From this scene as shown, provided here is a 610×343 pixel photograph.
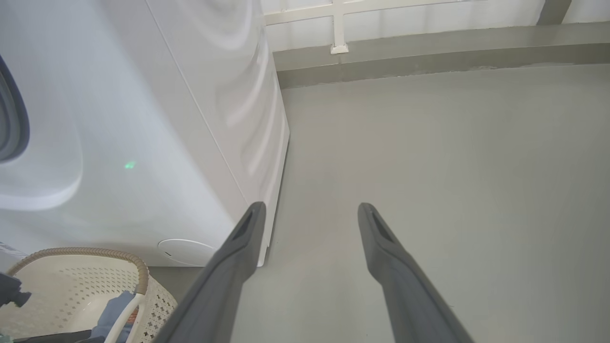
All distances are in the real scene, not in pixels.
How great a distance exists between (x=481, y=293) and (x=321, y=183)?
381 millimetres

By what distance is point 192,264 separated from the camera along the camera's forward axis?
0.439 metres

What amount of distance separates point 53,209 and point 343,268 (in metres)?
0.472

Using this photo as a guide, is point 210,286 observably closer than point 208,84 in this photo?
Yes

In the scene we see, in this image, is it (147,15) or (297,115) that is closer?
(147,15)

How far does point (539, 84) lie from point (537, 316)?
0.832m

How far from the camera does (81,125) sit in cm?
21.7

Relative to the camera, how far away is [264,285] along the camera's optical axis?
17.27 inches

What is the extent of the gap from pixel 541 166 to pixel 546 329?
0.383 metres

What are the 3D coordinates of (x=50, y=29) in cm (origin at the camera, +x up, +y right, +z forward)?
(11.5, -18.2, 15.7)

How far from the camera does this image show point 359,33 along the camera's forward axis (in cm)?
104.2

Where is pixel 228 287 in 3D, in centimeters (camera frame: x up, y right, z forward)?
(-2.9, -2.2, 6.9)

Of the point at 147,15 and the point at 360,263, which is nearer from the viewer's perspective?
the point at 147,15

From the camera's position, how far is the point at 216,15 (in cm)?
29.9

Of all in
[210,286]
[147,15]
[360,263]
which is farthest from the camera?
[360,263]

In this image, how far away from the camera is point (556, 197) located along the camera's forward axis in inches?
17.99

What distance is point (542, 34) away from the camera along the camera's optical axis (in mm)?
875

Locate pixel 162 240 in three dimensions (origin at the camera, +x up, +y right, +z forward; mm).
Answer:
(-84, -226, 375)

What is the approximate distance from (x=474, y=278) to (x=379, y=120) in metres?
0.523

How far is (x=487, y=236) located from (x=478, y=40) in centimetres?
90.2

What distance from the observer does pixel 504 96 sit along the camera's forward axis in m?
0.735

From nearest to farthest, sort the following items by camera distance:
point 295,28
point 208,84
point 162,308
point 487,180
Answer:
point 208,84
point 162,308
point 487,180
point 295,28

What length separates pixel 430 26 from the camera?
3.297 ft
